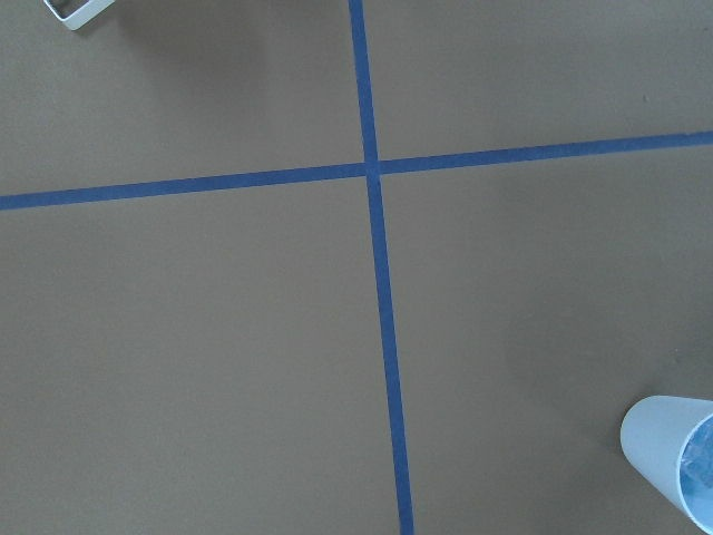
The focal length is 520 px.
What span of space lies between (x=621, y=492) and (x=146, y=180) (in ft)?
1.341

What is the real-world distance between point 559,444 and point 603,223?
0.163 m

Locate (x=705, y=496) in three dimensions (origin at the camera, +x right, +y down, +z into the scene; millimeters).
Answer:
(228, 148, 336)

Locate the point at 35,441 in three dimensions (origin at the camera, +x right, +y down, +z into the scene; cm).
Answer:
(-22.7, 12.1, 36.4)

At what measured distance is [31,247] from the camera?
0.367 metres

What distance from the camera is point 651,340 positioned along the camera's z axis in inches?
14.84

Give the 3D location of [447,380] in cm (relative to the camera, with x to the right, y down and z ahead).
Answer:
(6.5, 7.9, 37.3)

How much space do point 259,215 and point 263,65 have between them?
110mm

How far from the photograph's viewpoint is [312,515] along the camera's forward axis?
0.367 meters

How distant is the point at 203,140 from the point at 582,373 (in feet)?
1.053

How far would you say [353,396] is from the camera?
0.370 m

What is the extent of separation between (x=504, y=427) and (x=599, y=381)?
7.7cm

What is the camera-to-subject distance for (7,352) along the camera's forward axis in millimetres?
365

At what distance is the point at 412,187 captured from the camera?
0.376 m

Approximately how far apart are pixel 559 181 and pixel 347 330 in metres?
0.190

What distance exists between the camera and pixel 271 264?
37.2 cm

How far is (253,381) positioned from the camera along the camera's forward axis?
36.9 cm

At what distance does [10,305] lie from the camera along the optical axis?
14.41 inches
